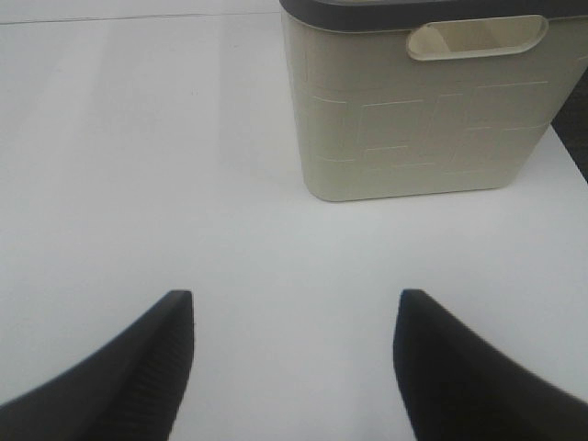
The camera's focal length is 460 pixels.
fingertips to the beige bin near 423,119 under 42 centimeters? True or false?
True
